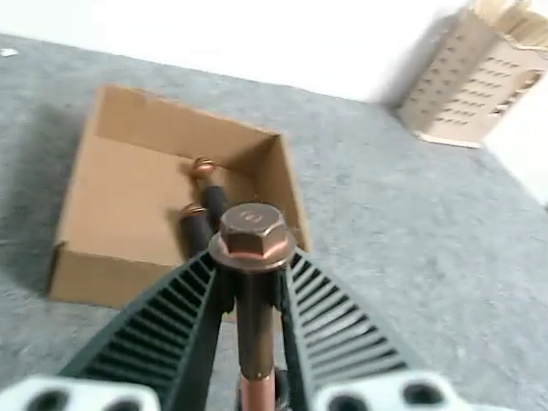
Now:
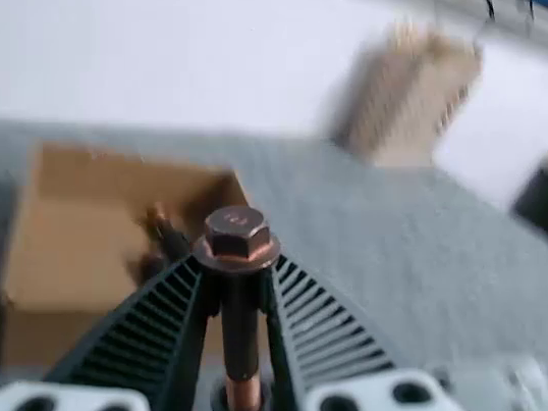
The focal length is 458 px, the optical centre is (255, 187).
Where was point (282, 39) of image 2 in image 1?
out of view
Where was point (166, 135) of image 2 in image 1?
[221, 79]
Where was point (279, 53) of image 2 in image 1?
[350, 10]
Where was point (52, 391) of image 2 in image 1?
on the gripper
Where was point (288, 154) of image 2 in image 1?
[339, 116]
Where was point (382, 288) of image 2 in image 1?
[405, 272]
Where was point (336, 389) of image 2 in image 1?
on the gripper
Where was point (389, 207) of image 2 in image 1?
[430, 188]
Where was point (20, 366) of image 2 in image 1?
[68, 298]
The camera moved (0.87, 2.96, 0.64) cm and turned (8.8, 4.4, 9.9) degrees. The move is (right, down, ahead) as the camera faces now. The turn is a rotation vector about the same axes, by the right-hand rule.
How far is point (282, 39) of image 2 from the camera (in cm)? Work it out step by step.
In image 1: out of view, so can't triangulate
Depth ≈ 53.9 cm
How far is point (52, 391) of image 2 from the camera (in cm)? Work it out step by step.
In image 1: it moves with the camera, so can't triangulate
Depth ≈ 7.3 cm
